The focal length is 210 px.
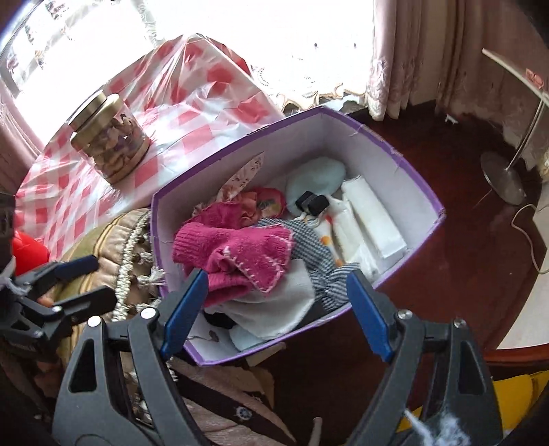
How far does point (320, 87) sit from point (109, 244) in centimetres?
116.9

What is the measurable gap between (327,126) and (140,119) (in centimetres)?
51.1

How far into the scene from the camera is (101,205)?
0.313m

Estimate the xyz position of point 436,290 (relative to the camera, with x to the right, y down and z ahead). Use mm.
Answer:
(637, 309, 627)

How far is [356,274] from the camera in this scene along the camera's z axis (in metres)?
0.102

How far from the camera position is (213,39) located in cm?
36.1

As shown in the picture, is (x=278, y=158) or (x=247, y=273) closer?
(x=247, y=273)

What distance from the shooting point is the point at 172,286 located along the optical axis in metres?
0.211

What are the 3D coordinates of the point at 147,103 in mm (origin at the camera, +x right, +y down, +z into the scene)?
(-398, -334, 485)

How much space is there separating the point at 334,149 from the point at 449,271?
778mm

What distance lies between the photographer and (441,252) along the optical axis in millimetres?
690

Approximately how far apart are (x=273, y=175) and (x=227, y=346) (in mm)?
280

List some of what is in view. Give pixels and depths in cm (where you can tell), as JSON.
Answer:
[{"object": "checked cloth", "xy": [312, 254], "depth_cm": 24.6}, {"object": "metal lamp stand", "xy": [504, 178]}, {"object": "dark red floor", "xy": [446, 292], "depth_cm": 60.9}, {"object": "pale blue plush", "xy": [316, 178], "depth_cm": 32.4}, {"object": "purple box", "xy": [425, 226], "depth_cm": 21.1}]

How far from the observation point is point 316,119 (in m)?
0.306

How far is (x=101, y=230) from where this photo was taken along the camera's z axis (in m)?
0.204

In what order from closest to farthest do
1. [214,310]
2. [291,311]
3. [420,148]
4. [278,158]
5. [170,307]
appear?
[170,307] → [291,311] → [214,310] → [278,158] → [420,148]

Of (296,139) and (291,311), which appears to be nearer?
(291,311)

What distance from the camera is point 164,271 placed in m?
0.214
